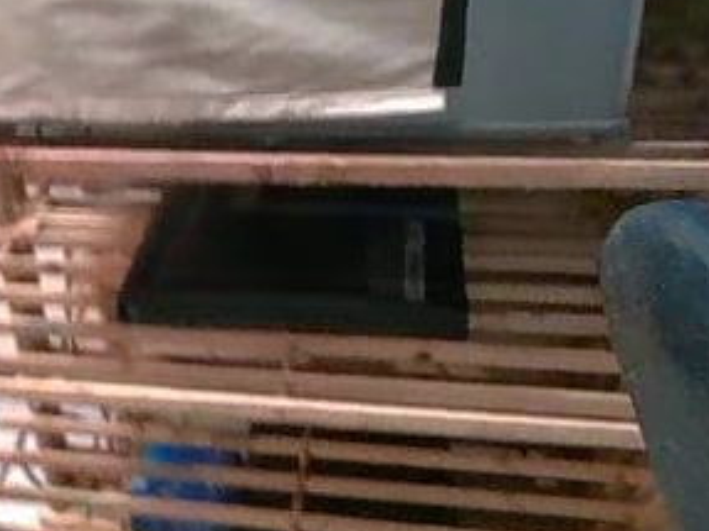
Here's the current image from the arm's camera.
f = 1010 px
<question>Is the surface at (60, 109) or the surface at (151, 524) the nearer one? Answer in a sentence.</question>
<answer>Pretty sure it's the surface at (60, 109).</answer>
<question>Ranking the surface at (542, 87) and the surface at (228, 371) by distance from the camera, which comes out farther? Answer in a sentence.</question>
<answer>That's the surface at (228, 371).</answer>
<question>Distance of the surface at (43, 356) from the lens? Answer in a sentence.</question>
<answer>It's 0.748 metres away.</answer>
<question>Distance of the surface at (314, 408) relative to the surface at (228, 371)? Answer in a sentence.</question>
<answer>My estimate is 0.075 metres.</answer>
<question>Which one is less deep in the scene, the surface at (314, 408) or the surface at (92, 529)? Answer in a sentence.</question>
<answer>That would be the surface at (314, 408).</answer>
